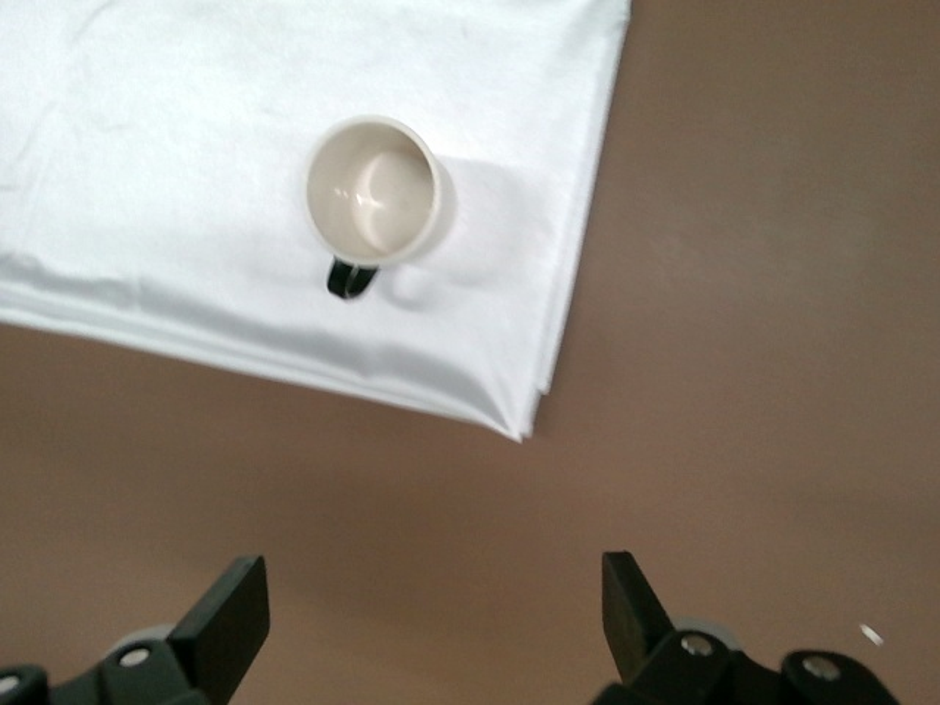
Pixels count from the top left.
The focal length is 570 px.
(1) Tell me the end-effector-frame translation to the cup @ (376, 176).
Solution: left 0.062 m, up 0.166 m, forward 0.305 m
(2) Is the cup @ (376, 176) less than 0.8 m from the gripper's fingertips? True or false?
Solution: true
